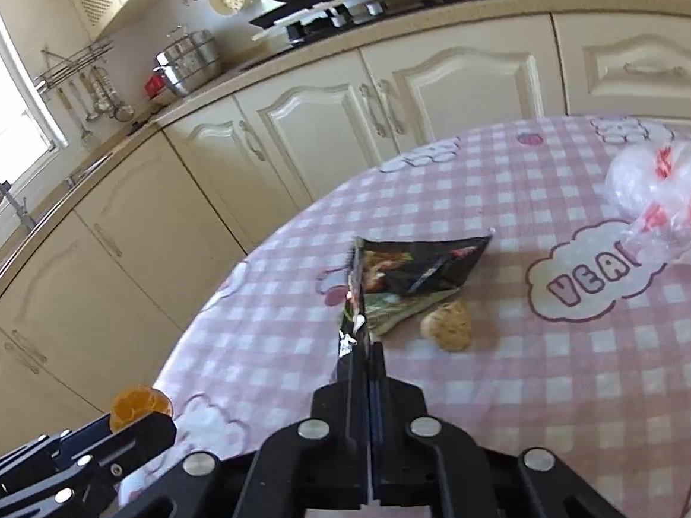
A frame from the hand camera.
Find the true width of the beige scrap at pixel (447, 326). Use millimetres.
27 mm.
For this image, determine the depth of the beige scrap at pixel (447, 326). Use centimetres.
17.7 cm.
